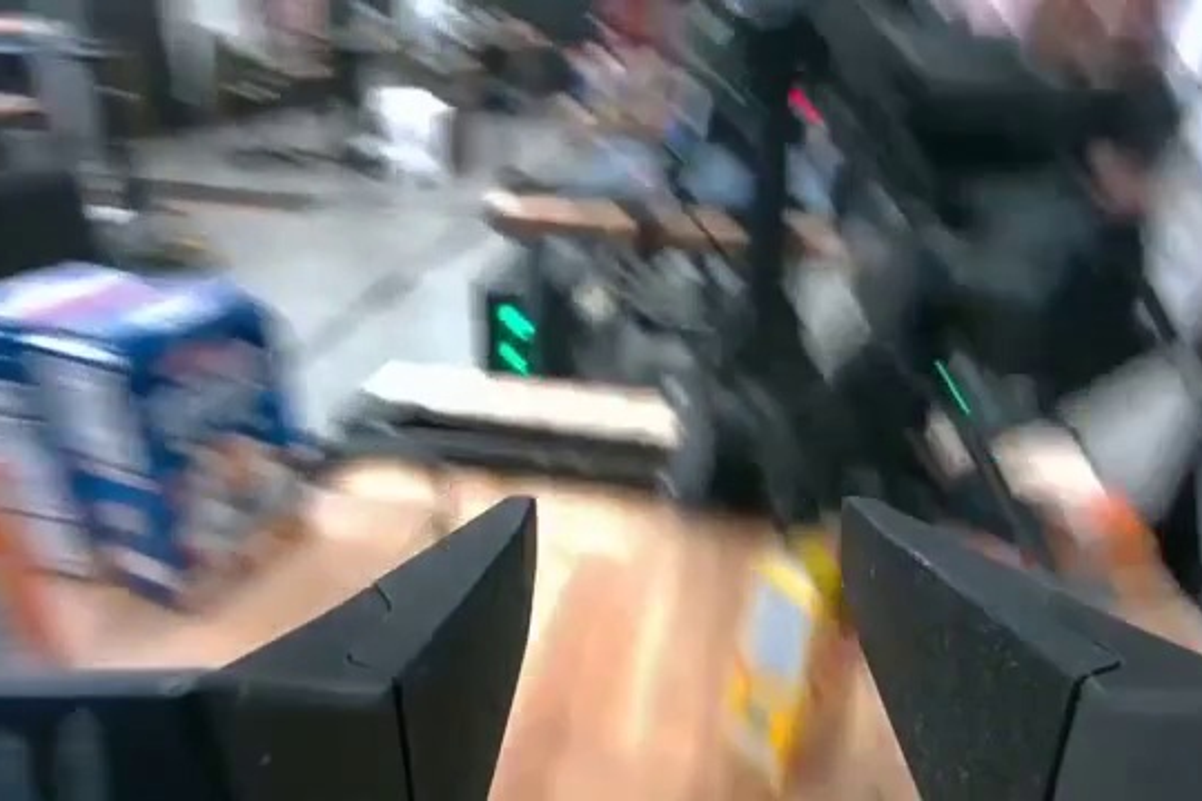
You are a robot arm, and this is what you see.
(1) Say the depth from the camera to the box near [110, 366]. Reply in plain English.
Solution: From where the picture was taken, the box near [110, 366] is about 25.1 centimetres away.
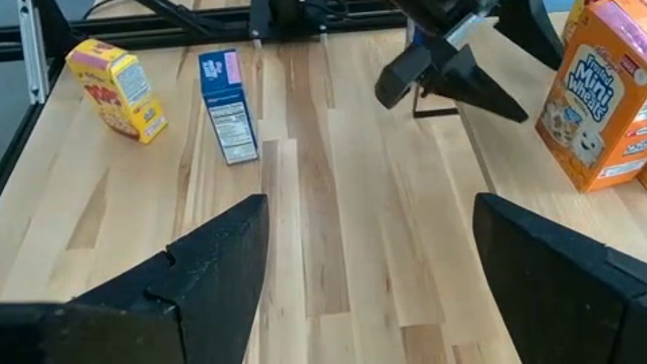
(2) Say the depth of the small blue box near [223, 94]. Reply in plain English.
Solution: From where the picture was taken, the small blue box near [223, 94] is about 45.8 centimetres away.
